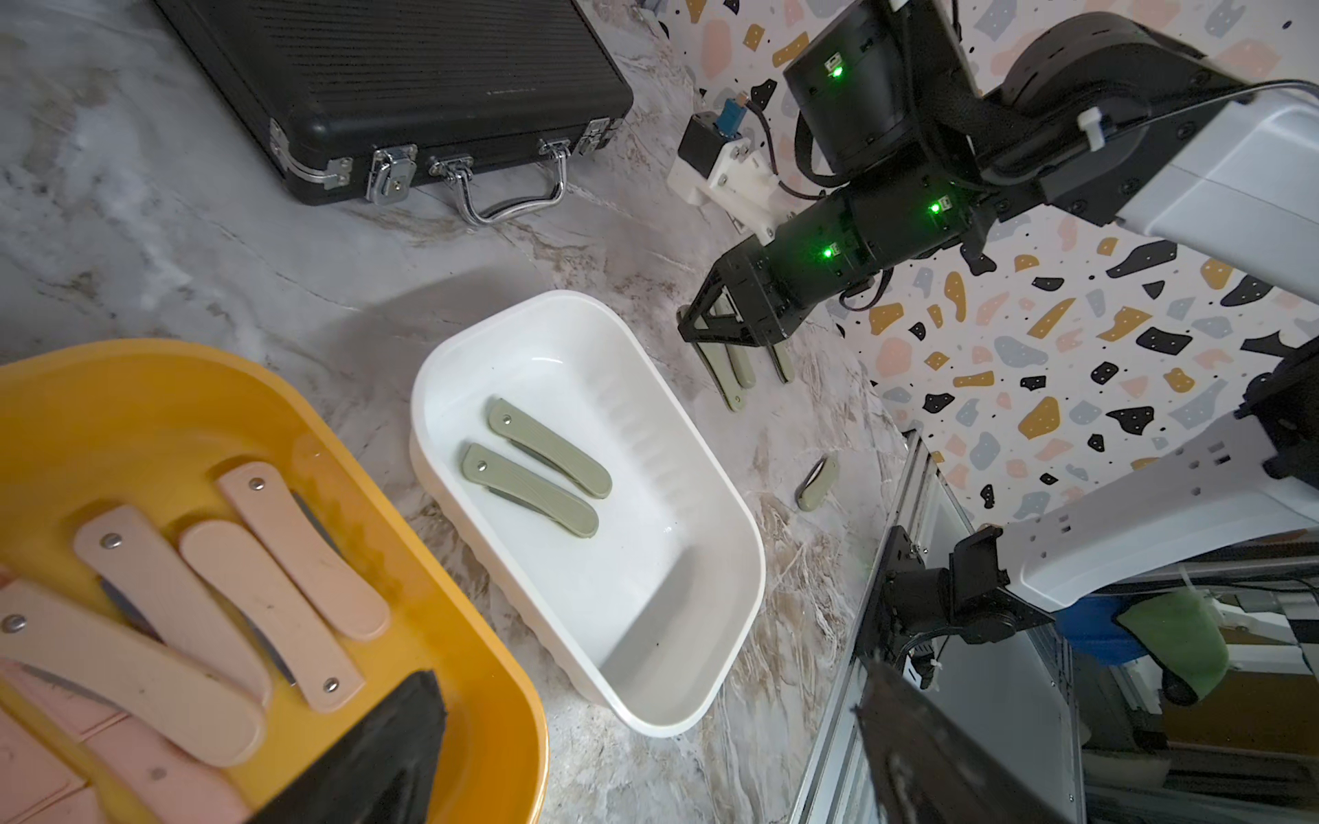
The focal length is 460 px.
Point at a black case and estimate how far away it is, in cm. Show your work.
Position in the image: (483, 78)
Opposite edges: (227, 101), (631, 101)
Size in pixels = 631 - 227 = 404 px
Real size ~ 28.5 cm
Depth = focal length * real size / size in pixels = 460 * 28.5 / 404 = 32.5 cm
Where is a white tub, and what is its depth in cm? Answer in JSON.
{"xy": [639, 602], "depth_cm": 33.3}
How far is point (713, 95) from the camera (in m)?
0.680
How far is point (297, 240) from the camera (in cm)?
26.8
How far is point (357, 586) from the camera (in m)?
0.229
